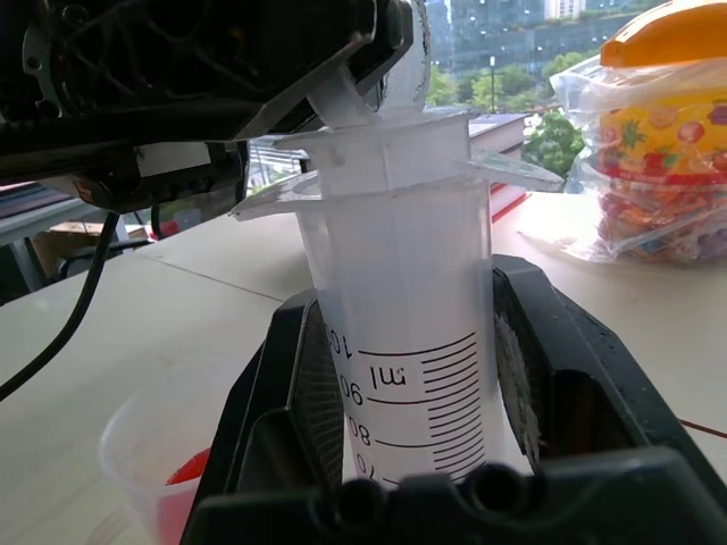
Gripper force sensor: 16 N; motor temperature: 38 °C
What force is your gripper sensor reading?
My gripper force sensor reads 16 N.
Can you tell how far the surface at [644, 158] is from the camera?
It's 35.8 centimetres away.
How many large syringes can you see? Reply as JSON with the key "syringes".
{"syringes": 1}
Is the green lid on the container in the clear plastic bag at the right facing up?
The lid is orange, not green.
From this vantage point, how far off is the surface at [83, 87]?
Roughly 7.7 centimetres.
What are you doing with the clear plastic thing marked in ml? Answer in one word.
Holding
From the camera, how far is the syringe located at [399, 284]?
Depth: 7.6 centimetres.
